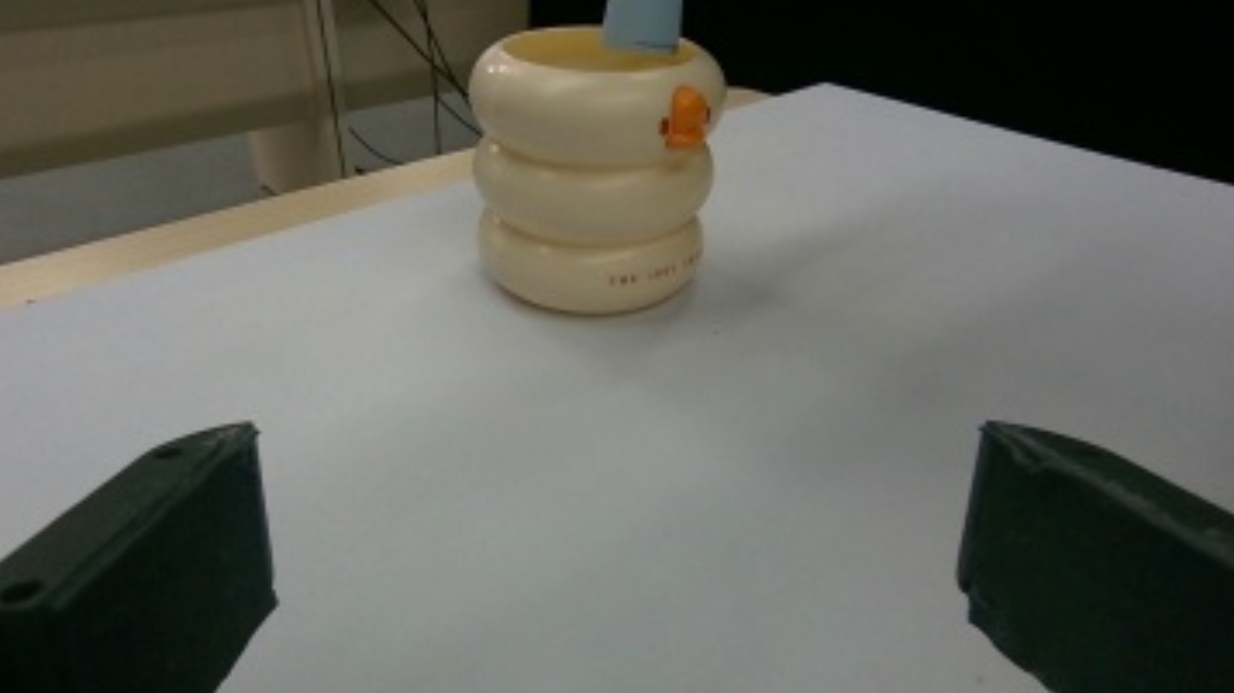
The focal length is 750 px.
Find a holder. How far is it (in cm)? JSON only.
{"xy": [594, 160], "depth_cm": 27.9}
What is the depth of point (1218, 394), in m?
0.290
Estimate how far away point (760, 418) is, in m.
0.272
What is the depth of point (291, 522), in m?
0.227
